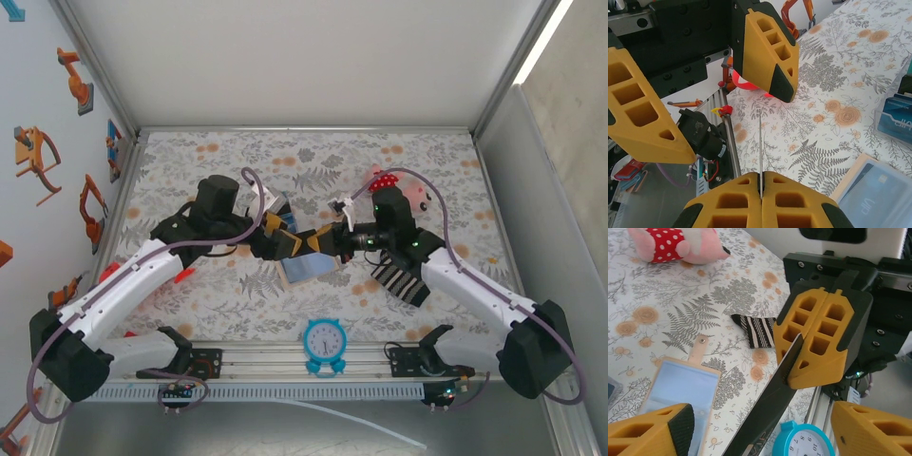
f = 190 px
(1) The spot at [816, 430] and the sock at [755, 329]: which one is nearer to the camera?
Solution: The spot at [816, 430]
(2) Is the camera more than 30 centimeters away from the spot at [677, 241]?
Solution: Yes
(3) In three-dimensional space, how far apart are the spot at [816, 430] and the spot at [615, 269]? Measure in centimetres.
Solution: 48.7 centimeters
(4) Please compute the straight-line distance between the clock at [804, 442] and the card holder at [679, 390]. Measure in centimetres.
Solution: 22.9 centimeters
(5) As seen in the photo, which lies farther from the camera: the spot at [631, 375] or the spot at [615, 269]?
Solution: The spot at [615, 269]
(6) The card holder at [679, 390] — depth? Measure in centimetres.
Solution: 29.7 centimeters
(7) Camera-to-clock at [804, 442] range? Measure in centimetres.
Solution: 32.4 centimeters
